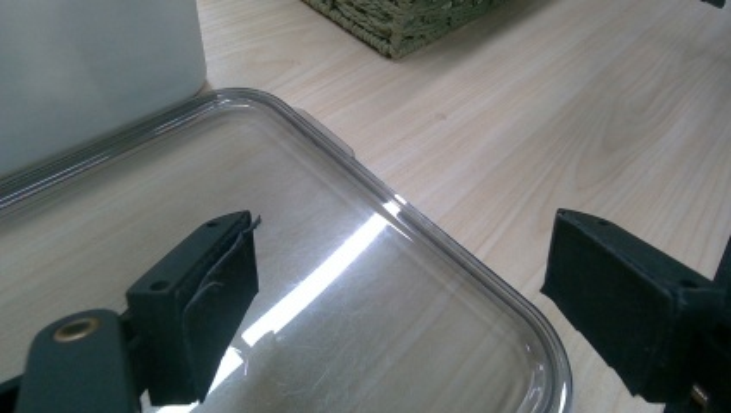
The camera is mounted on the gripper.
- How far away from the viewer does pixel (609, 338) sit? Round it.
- 3in
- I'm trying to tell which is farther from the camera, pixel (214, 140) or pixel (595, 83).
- Pixel (595, 83)
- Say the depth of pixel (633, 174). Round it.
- 8in
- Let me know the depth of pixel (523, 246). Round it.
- 7in
